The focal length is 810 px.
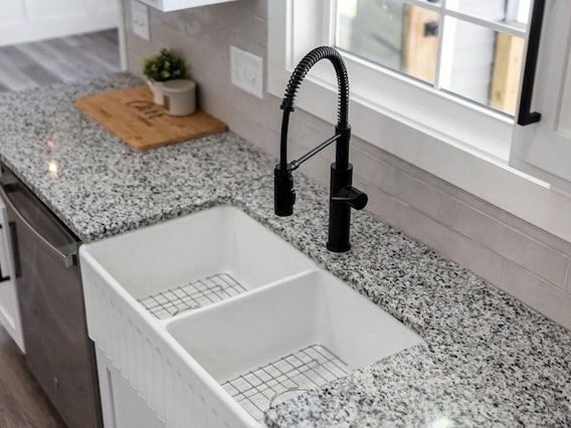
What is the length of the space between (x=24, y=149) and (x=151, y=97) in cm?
52

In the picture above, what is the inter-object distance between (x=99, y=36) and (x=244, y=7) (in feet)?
16.1

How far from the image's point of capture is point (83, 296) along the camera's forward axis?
6.49 ft

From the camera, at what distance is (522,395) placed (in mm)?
1410

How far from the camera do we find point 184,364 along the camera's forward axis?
4.92 feet

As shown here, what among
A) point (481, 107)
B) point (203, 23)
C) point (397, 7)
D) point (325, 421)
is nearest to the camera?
point (325, 421)

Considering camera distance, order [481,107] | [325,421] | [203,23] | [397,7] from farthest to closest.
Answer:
1. [203,23]
2. [397,7]
3. [481,107]
4. [325,421]

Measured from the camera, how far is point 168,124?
97.6 inches

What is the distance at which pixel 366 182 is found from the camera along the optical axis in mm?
1998

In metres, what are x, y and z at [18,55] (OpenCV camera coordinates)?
(-2.09, -1.24, 6.34)

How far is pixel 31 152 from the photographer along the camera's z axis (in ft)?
7.51

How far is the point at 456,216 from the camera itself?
176cm

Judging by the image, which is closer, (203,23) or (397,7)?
(397,7)

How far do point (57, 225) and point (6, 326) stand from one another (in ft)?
3.20

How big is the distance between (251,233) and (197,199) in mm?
165

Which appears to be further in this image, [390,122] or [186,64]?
[186,64]

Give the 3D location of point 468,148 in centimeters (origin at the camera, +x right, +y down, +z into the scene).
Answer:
(38, -14, 169)

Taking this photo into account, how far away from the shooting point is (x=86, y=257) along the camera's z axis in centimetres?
188

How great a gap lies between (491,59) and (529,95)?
0.66 meters

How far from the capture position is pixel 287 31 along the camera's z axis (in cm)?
208

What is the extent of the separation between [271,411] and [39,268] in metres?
1.12

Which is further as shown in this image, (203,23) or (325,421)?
(203,23)

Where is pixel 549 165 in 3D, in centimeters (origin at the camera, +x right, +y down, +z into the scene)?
(40, -7, 122)
